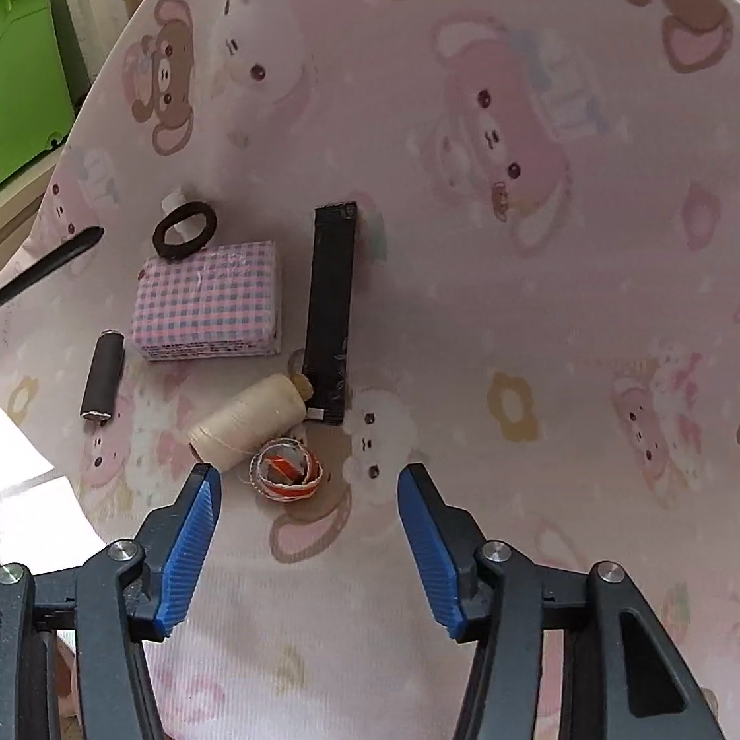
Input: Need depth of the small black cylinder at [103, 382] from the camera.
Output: About 0.187 meters from the camera.
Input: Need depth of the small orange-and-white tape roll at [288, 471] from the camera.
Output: About 0.153 meters from the camera.
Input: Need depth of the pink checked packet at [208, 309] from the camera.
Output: About 0.182 meters from the camera.
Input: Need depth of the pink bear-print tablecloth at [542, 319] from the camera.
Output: About 0.157 meters from the camera.
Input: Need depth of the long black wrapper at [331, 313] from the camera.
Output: About 0.176 meters from the camera.
